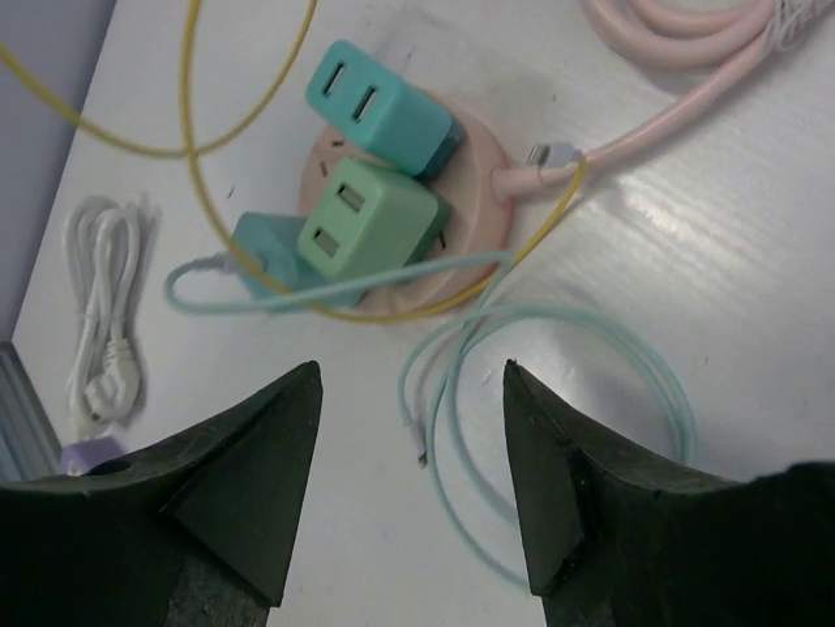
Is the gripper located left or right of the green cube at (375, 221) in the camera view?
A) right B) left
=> A
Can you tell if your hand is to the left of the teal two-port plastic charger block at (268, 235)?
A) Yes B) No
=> B
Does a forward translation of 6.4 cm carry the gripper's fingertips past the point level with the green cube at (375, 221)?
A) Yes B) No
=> A
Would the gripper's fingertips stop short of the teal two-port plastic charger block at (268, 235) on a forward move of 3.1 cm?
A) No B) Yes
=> B
